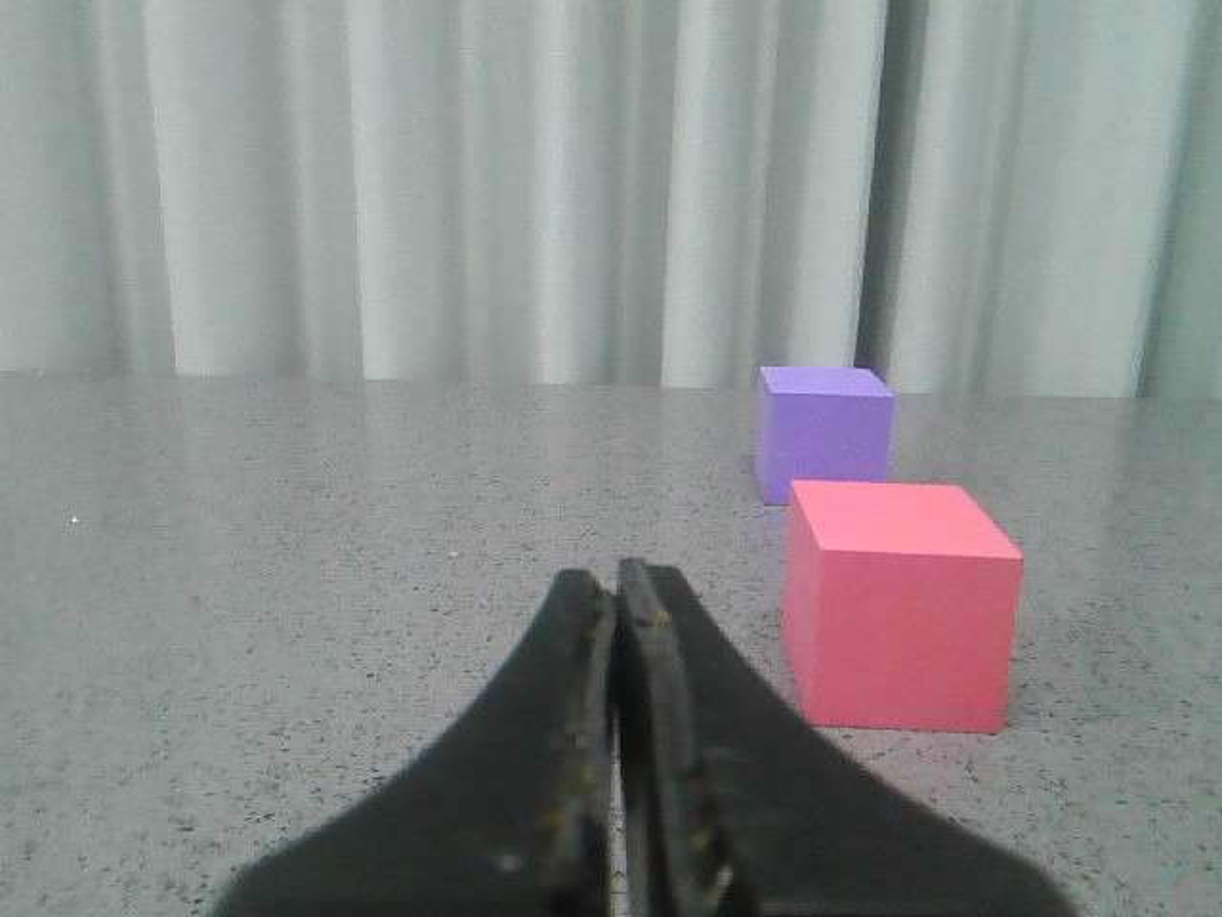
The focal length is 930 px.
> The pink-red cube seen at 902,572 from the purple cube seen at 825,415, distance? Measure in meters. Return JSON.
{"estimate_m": 0.195}
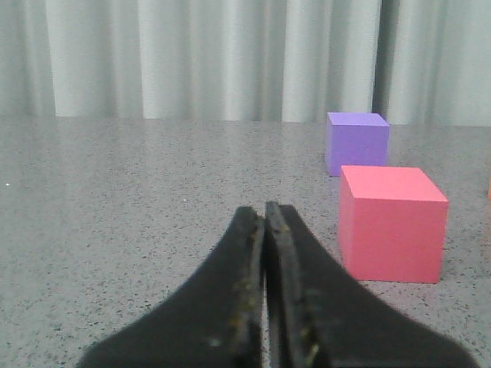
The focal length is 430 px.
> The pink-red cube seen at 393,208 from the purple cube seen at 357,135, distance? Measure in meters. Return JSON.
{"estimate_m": 0.195}
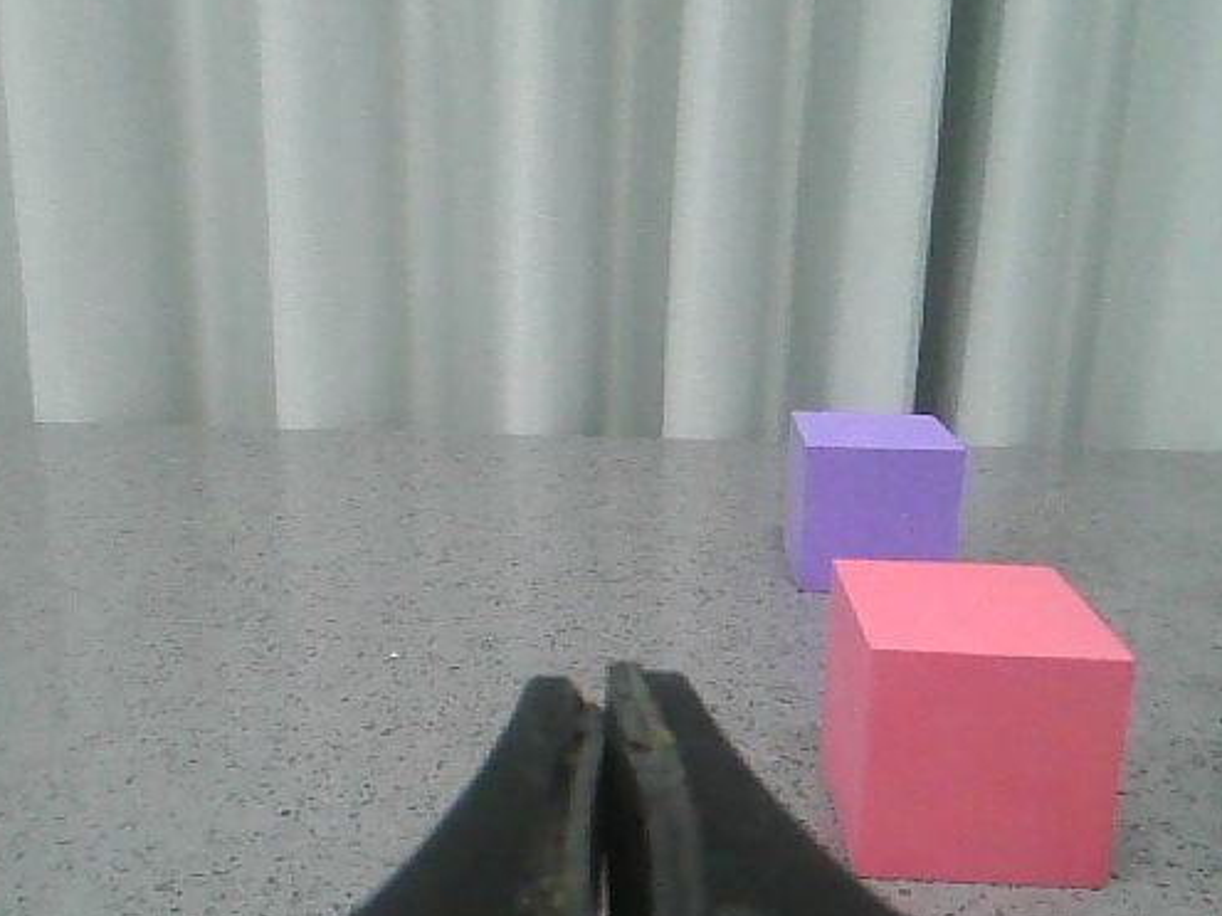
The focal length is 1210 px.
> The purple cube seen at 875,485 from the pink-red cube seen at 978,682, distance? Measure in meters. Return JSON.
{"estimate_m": 0.195}
